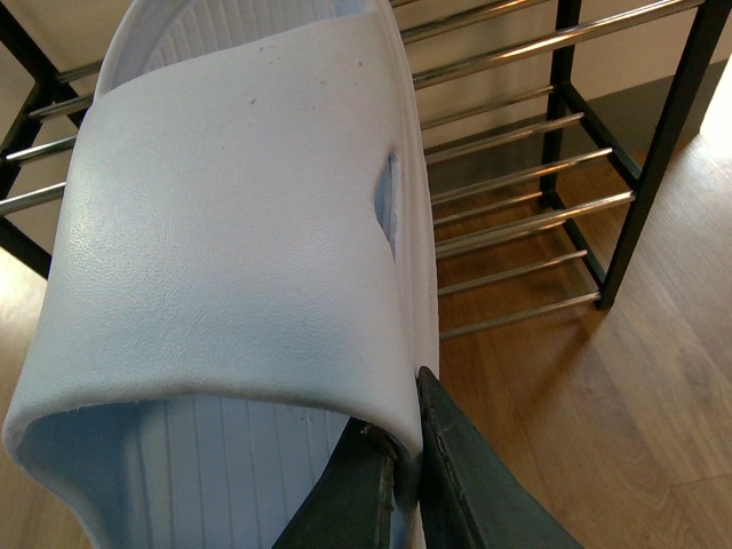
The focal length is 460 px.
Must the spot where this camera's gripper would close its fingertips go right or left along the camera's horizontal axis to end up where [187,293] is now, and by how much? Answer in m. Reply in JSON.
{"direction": "left", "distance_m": 0.036}

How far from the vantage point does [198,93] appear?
9.7cm

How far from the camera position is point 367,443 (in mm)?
70

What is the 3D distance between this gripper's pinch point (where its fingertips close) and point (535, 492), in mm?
461

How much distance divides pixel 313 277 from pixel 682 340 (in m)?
0.60

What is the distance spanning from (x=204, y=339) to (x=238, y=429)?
0.07 metres

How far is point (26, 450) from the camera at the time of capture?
0.09 metres

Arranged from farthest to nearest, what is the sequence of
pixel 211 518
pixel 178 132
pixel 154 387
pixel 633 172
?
pixel 633 172, pixel 211 518, pixel 178 132, pixel 154 387

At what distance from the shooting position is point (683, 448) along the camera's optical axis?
47.0 centimetres

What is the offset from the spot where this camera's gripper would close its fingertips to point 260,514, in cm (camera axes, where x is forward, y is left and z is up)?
(1.8, 3.6, -3.9)

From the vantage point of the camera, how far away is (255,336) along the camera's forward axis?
0.225 feet

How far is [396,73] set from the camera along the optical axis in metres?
0.11

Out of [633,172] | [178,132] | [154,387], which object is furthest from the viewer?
[633,172]

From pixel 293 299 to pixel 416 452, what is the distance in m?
0.03

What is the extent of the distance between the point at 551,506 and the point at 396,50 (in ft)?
1.62

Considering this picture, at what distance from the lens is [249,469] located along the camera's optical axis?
0.12m

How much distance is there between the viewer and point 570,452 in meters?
0.49

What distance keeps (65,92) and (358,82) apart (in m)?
0.51

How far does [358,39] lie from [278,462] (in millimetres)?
109

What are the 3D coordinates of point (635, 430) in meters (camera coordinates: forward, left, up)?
(0.492, -0.293, -0.165)

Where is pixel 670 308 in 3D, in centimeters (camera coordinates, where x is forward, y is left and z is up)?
(55.7, -37.6, -3.5)

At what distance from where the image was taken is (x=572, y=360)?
1.800 feet

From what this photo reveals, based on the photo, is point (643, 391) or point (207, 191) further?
point (643, 391)

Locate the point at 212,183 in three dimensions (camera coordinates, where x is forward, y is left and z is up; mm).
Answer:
(83, 28, 18)

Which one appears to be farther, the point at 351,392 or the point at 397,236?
the point at 397,236

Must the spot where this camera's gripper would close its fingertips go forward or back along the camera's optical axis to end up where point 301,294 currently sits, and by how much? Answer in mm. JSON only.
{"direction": "back", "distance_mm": 28}

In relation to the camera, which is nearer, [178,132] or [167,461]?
[178,132]
